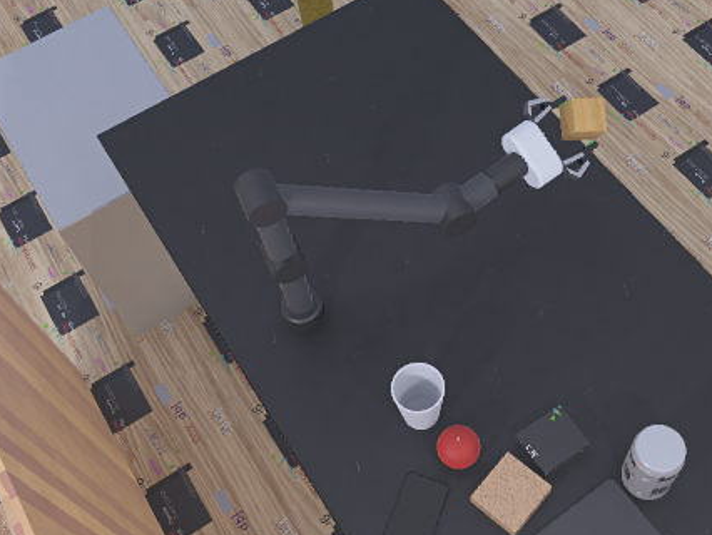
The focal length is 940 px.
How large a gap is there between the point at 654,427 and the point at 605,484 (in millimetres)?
141

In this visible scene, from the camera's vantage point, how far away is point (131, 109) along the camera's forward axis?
7.010 ft

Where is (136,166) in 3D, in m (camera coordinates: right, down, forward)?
(-0.411, -0.190, 1.787)

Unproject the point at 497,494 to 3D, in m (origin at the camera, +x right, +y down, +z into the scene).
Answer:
(0.208, 0.332, 1.386)

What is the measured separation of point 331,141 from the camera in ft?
5.798

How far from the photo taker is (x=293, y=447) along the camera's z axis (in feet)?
4.869

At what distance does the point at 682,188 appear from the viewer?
2497 millimetres

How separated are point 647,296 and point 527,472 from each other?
1.218 ft

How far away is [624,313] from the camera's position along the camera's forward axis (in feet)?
5.026

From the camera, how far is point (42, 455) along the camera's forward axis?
1475mm

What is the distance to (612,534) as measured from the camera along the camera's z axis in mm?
1354

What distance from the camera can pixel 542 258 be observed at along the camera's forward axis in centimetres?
159.8
